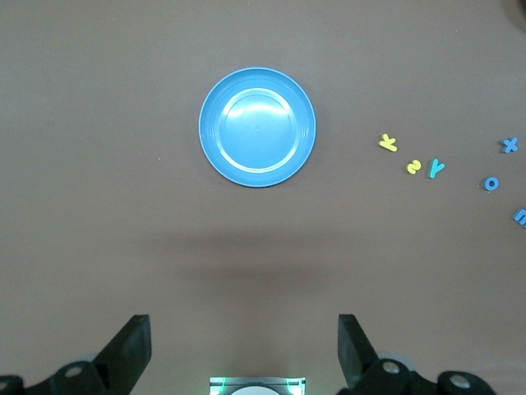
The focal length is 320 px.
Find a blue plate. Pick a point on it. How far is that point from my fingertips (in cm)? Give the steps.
Where the fingertips would meet: pixel (245, 321), depth ≈ 16.4 cm
Blue plate: pixel (256, 118), depth ≈ 55.1 cm
Ahead = object depth - fingertip depth = 55.1 - 16.4 = 38.7 cm
Right of the fingertips ≈ -0.5 cm
Down from the fingertips ≈ -20.4 cm
Total distance = √(ahead² + right² + down²) = √(38.7² + (-0.5)² + (-20.4)²) = 43.8 cm
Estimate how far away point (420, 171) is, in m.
0.579
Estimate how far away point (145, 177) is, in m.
0.569
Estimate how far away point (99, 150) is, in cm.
56.0
